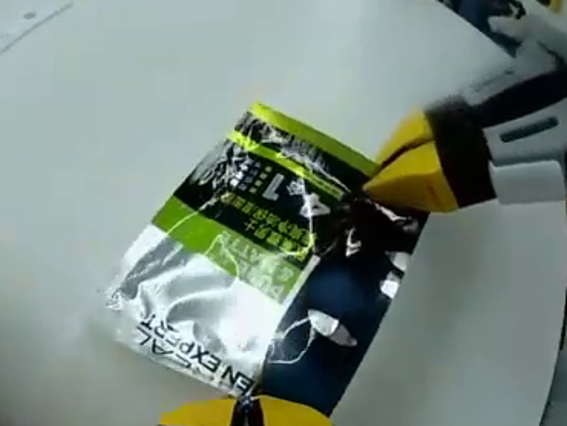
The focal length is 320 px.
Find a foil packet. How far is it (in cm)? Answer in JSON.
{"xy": [212, 276], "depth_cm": 13.4}
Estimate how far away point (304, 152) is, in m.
0.165
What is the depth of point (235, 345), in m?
0.125
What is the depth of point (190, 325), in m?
0.125
